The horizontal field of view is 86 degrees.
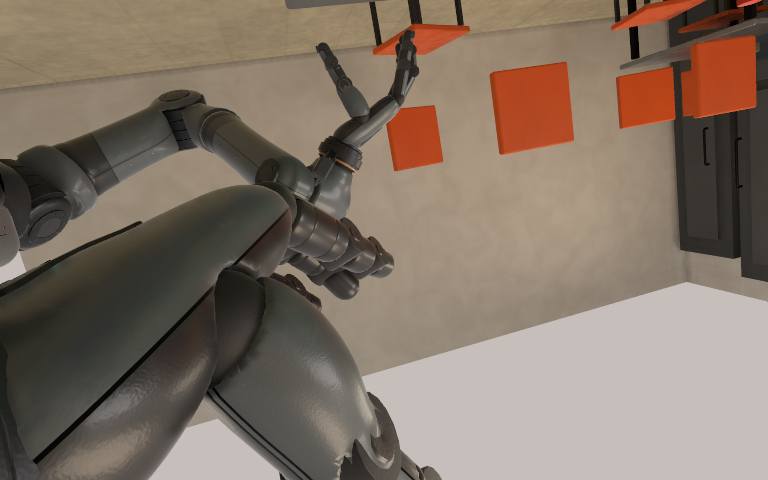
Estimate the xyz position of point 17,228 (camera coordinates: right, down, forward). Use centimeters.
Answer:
(-44.5, -1.4, 50.1)

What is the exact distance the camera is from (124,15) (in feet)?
8.604

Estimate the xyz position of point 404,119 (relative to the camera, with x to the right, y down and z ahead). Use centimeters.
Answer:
(14.3, -84.0, 287.7)

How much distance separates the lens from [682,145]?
5.134 m

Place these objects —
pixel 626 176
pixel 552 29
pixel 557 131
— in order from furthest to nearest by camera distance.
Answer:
pixel 626 176 > pixel 552 29 > pixel 557 131

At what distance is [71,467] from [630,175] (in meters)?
6.106

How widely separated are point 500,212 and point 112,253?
4.985 metres

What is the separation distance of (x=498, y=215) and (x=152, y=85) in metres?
3.806

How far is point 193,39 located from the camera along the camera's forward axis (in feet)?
10.570

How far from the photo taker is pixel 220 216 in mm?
97

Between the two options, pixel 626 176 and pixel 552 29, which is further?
pixel 626 176

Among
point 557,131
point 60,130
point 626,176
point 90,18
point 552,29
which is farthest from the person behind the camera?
point 626,176

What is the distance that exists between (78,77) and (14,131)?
73.1 cm

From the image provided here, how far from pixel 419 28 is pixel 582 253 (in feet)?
12.718

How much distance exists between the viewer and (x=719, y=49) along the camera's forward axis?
2400 mm

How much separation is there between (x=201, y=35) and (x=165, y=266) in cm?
373.5

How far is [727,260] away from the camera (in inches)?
199.30

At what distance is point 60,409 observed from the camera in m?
0.051

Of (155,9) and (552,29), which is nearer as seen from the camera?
(155,9)

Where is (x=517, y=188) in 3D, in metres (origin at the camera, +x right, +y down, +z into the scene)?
(1.571, -0.606, 4.853)

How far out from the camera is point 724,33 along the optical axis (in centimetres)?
282.1

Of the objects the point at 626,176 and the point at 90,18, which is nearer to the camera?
the point at 90,18

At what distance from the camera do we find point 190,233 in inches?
3.36
